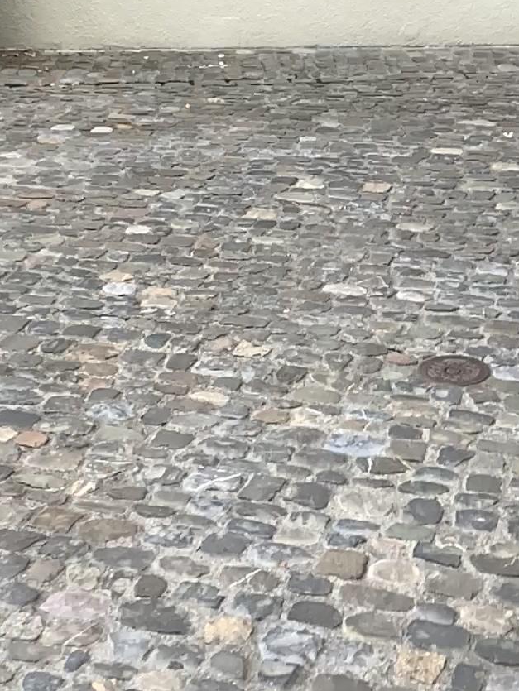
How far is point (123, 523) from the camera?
2842 millimetres

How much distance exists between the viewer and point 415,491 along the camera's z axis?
9.60 ft

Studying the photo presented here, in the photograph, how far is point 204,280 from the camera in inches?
161

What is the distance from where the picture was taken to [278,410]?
329cm

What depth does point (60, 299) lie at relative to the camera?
3.98 m

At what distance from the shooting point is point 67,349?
144 inches

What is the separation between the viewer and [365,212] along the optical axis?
4.63 meters

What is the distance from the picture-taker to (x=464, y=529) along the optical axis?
2.78 m
